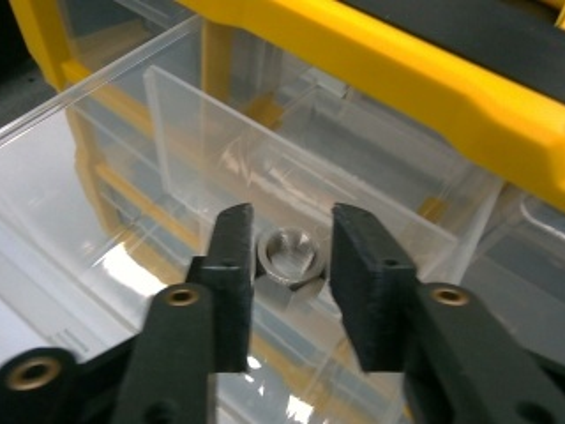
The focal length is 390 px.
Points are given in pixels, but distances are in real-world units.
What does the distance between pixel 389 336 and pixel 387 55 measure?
0.256ft

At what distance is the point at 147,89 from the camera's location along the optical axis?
13.6 centimetres

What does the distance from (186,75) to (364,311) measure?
0.388 feet

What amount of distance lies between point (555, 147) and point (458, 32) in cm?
4.8

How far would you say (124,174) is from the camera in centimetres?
29.3

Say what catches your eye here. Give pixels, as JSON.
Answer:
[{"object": "clear drawer", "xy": [64, 186]}, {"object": "metal nut", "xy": [292, 257]}]

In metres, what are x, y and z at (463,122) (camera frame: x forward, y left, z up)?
(0.109, -0.050, 0.025)

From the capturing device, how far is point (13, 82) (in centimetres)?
134.8

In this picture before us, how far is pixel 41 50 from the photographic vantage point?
22.9cm

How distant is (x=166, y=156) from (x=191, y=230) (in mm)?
125

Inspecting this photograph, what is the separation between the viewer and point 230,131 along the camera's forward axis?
5.10 inches

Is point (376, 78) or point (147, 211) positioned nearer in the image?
point (376, 78)

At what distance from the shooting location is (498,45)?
12.2 cm

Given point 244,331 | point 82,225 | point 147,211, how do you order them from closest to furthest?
point 244,331 < point 147,211 < point 82,225

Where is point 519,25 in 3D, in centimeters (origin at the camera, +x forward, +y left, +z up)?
(13.3, -8.0, 6.3)

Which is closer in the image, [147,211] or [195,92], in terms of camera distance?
[195,92]

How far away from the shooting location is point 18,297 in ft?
1.133

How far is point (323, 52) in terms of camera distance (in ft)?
0.401
